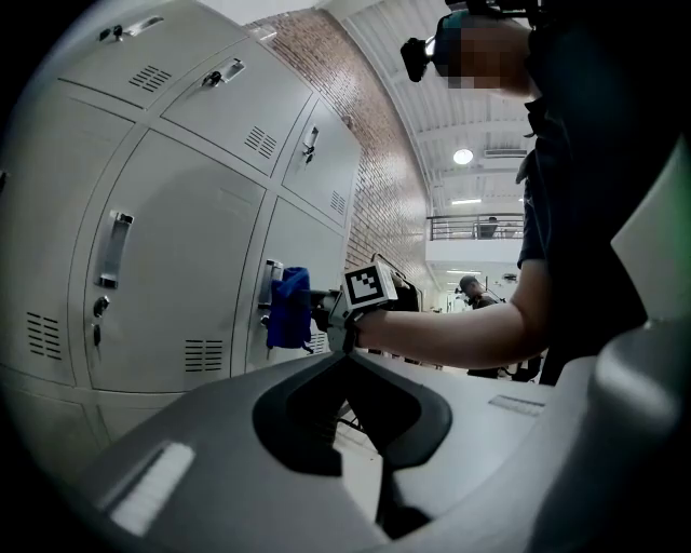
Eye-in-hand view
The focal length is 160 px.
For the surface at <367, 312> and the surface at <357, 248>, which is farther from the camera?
The surface at <357, 248>.
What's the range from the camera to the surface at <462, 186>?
371.5cm.
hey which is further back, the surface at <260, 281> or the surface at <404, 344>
The surface at <260, 281>.
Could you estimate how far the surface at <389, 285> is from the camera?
26.4cm.
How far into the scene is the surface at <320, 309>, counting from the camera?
28.6cm.
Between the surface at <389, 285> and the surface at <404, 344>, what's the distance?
9.7cm.
